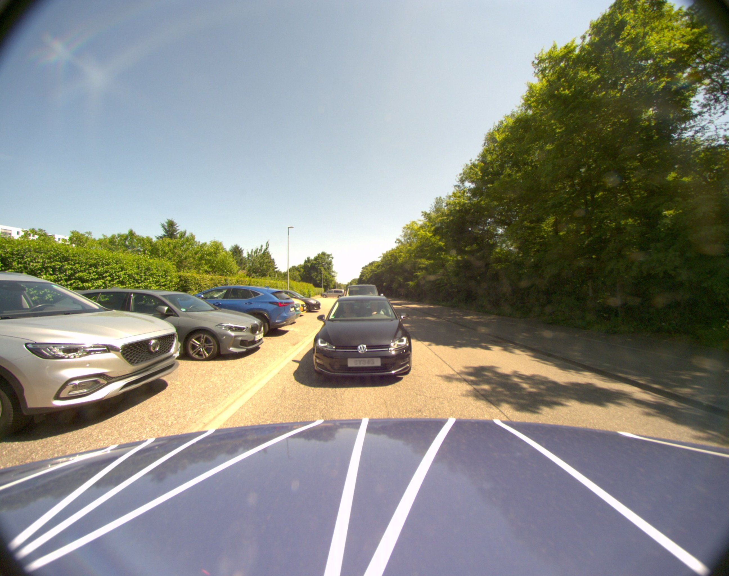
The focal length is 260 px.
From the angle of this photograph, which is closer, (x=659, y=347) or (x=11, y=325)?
(x=11, y=325)

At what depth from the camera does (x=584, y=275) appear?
41.3ft

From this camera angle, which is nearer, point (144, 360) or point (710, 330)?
point (144, 360)

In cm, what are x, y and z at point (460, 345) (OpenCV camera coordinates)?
(297, 173, 806)

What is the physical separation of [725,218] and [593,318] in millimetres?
6242

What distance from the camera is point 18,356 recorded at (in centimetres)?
243

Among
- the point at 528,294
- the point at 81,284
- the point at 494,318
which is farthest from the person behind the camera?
the point at 528,294

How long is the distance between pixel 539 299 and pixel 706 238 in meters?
9.70

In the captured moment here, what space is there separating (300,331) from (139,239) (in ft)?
40.4

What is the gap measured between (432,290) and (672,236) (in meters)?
24.7

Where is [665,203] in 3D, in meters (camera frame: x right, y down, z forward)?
(9.04, -2.64, 7.73)

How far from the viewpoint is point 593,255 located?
10.4 meters

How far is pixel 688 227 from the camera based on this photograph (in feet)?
20.0

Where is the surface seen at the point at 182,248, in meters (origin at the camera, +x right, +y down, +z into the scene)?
(-10.45, -2.41, 14.54)

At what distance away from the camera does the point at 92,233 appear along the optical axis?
3103 centimetres

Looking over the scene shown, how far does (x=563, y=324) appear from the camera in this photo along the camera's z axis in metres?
11.7

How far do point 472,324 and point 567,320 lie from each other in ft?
13.5

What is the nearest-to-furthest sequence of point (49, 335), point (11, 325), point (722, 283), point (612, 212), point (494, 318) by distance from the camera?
point (49, 335), point (11, 325), point (722, 283), point (612, 212), point (494, 318)

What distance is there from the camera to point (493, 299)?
19908mm

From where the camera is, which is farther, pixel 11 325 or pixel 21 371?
pixel 11 325

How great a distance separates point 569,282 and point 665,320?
5067 millimetres

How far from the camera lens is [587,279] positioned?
1189 cm

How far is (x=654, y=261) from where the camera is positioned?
6.67 m
